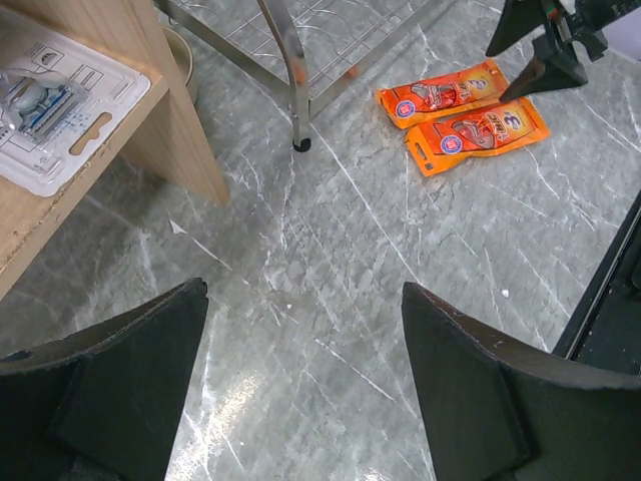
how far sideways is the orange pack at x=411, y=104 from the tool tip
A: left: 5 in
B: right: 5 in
B

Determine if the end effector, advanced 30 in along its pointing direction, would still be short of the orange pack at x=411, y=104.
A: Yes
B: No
B

